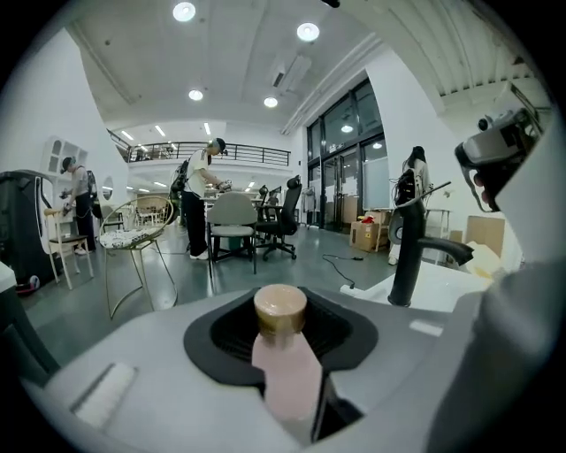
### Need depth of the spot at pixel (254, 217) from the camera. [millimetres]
1236

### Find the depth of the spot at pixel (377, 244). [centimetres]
201

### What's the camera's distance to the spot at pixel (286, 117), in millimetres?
5036

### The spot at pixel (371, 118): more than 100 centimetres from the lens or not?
yes

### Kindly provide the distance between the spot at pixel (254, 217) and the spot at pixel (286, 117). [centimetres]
613

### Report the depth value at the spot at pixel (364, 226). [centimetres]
209

